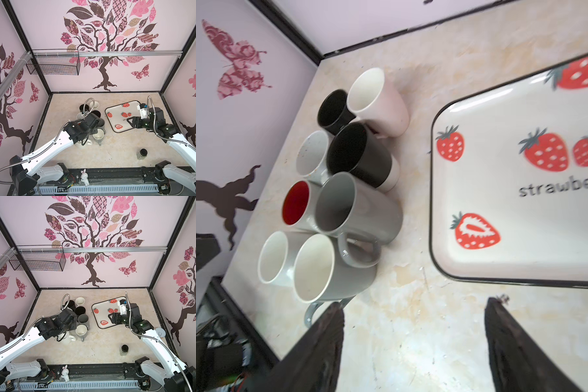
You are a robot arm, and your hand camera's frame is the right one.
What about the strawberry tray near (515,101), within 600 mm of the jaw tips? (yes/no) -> yes
